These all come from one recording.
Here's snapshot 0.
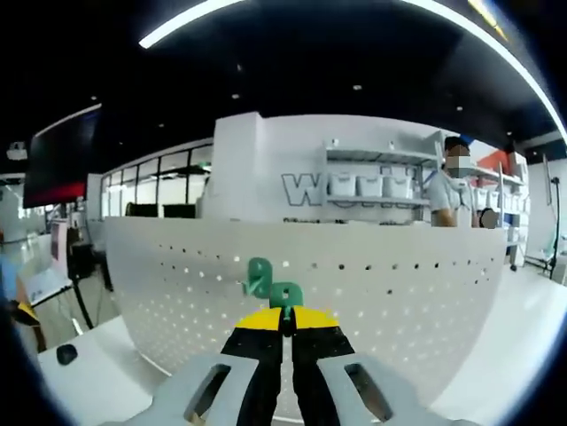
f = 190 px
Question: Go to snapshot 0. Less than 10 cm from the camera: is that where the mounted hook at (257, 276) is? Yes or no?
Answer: No.

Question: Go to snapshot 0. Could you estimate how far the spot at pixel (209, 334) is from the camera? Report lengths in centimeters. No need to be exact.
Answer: 21

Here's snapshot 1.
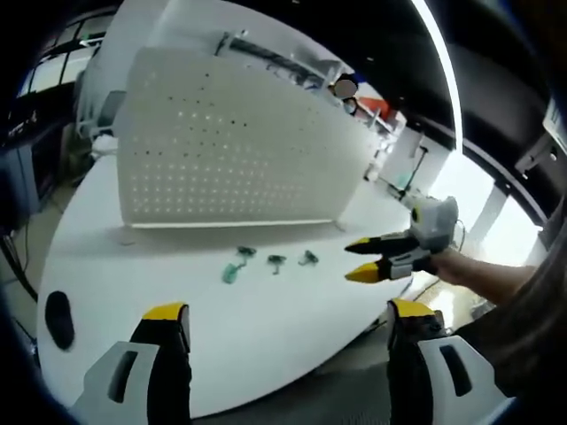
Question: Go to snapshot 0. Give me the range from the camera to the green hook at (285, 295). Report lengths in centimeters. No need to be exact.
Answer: 13

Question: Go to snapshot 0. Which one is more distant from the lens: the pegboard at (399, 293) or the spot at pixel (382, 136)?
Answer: spot at pixel (382, 136)

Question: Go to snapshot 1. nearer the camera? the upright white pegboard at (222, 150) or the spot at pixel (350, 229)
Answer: upright white pegboard at (222, 150)

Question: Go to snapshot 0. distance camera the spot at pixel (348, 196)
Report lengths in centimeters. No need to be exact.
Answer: 194

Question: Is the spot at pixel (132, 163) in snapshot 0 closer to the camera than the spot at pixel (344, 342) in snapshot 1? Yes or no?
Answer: No.

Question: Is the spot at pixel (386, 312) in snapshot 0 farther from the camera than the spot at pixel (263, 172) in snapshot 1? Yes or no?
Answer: No.

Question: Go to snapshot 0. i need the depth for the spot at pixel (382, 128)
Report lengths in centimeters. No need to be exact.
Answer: 229

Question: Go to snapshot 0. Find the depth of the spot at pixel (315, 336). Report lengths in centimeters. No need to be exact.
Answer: 7

